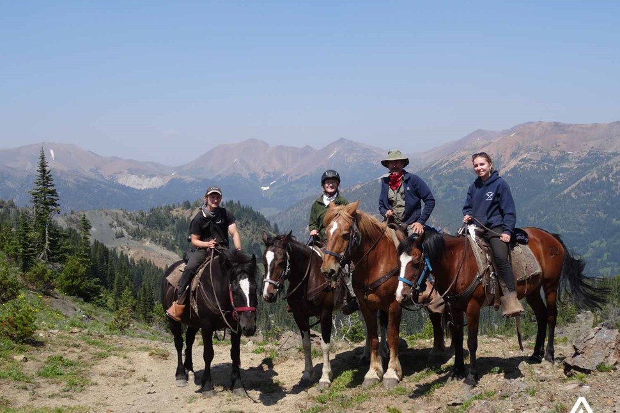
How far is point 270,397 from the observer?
36.7ft

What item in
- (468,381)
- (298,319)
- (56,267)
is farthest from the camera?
(56,267)

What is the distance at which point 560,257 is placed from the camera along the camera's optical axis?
37.0ft

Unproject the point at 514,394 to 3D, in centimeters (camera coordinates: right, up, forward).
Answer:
(351, -321, 838)

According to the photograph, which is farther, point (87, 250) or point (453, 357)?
point (87, 250)

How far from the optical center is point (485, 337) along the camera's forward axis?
15992 mm

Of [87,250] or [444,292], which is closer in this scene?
[444,292]

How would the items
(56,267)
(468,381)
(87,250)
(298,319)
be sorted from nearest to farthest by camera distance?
(468,381)
(298,319)
(56,267)
(87,250)

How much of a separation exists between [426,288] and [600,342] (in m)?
3.35

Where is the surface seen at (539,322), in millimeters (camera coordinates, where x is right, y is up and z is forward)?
(5412, -2733, 11531)

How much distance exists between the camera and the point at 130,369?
1423cm

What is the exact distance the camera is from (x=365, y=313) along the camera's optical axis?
35.0 ft

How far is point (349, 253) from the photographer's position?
9805 mm

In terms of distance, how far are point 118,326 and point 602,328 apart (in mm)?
21760

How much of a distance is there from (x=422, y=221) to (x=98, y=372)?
992 centimetres

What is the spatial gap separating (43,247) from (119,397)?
5454 cm

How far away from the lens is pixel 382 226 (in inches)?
416

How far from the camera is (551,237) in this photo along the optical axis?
1139 centimetres

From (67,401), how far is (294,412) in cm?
559

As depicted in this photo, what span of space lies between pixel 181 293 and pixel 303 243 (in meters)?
3.25

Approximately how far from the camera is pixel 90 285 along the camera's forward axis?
43.2 meters

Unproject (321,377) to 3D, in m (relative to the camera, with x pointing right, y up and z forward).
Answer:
(0.27, -4.13, 11.81)

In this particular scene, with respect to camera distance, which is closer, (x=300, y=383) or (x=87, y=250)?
(x=300, y=383)
